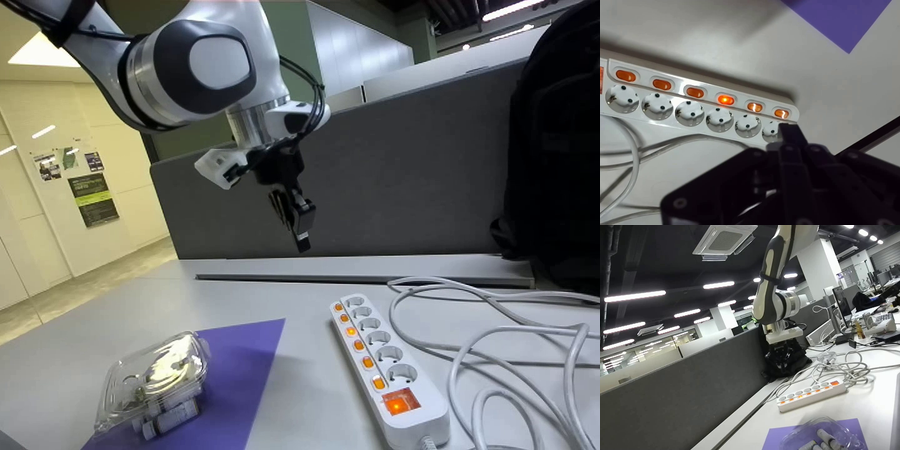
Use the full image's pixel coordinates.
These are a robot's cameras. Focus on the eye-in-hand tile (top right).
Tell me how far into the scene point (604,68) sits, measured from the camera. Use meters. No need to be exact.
About 0.27 m.

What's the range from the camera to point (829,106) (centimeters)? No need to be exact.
I'd estimate 38 cm.

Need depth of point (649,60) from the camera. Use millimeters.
Close to 308 mm.

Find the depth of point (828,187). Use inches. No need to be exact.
Approximately 4 in.

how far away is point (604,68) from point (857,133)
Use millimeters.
407 mm

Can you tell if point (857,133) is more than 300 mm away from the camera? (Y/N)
Y

